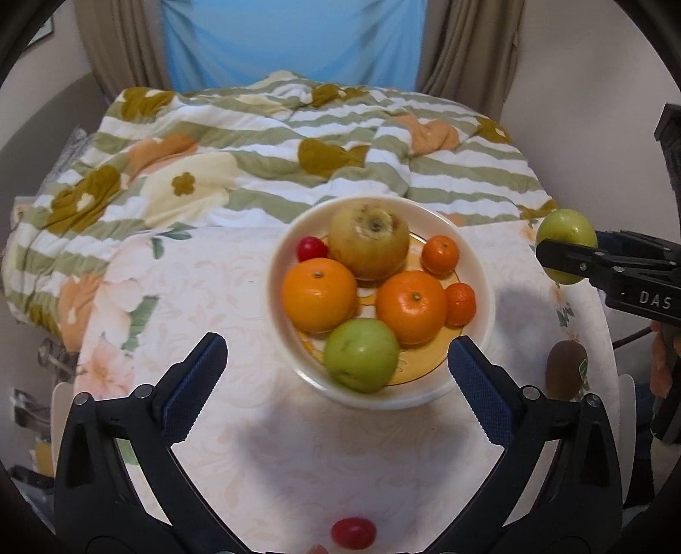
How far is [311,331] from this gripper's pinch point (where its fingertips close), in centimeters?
6.6

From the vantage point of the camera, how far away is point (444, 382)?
0.166 metres

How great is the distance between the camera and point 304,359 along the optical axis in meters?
0.185

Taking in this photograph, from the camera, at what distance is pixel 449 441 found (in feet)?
0.541

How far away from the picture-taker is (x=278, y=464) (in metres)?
0.154

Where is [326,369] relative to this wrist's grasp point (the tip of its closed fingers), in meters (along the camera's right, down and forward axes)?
(-0.009, 0.041, 0.043)

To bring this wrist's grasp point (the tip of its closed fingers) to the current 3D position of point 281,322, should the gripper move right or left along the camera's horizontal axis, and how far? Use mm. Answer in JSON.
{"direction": "left", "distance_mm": 45}

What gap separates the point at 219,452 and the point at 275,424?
0.057m

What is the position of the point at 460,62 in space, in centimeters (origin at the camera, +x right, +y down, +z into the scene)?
(57.6, -94.0, 87.6)

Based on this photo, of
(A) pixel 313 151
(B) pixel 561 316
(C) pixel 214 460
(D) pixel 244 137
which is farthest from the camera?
(D) pixel 244 137

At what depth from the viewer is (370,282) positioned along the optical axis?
0.785ft

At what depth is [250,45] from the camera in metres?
0.927

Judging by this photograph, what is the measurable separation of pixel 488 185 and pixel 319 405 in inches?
27.39

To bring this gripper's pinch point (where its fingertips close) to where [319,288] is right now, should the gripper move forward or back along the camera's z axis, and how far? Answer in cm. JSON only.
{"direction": "forward", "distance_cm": 5.3}

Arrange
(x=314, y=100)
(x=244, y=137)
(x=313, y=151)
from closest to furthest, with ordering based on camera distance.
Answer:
(x=313, y=151) → (x=244, y=137) → (x=314, y=100)

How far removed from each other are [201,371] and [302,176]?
0.577 metres

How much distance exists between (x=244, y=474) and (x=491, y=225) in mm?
397

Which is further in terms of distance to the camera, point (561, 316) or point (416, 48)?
point (416, 48)

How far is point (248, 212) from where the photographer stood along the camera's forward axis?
526mm

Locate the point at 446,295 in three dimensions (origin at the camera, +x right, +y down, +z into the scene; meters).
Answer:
(0.085, 0.028, 0.196)

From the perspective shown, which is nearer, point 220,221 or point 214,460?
point 214,460

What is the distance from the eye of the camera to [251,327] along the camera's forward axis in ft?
0.714

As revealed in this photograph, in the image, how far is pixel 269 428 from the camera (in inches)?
6.71

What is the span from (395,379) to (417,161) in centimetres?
64.0

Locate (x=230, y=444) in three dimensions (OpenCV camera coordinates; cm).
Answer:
(-8.7, 14.7, 15.9)

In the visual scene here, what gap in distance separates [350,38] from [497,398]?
4.715 ft

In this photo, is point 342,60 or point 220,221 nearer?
point 220,221
